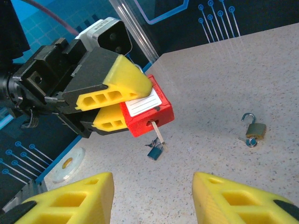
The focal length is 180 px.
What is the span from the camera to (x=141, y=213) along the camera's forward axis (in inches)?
12.10

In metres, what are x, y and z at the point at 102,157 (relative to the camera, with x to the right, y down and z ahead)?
(-0.132, 0.120, 0.507)

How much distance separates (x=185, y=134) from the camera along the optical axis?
1.264 feet

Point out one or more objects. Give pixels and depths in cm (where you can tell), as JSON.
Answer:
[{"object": "white ring", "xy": [67, 164]}, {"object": "small brass padlock", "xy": [254, 130], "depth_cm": 29.0}, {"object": "key", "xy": [156, 128], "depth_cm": 14.6}]

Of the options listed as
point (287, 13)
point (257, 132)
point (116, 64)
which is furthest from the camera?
point (287, 13)

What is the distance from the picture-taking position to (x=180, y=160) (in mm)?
344

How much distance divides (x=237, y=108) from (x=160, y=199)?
0.224 metres

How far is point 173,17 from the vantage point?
0.674 m

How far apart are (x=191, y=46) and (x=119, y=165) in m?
0.537

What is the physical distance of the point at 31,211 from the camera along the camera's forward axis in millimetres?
58

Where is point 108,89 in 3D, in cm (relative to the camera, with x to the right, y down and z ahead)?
(-3.3, -1.9, 14.2)

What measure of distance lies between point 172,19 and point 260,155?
0.596 m

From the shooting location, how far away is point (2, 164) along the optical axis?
0.609 m

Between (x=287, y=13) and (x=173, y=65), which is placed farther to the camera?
(x=173, y=65)

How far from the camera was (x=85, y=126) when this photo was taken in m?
0.188

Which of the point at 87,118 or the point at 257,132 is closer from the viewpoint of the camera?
the point at 87,118

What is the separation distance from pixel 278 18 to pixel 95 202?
60.5cm

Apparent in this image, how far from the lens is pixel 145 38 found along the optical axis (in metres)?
0.848
